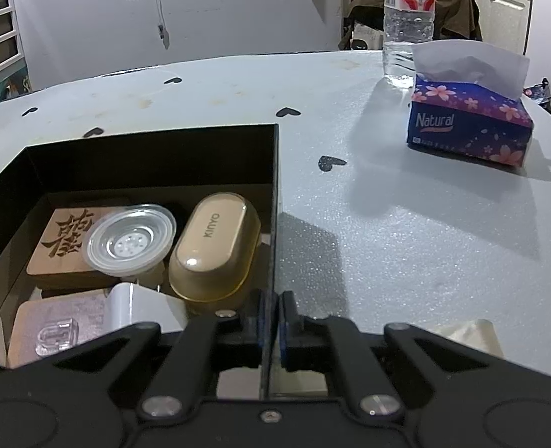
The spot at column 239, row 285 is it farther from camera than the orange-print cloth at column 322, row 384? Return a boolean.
No orange-print cloth in view.
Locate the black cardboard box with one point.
column 150, row 148
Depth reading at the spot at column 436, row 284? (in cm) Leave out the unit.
20.7
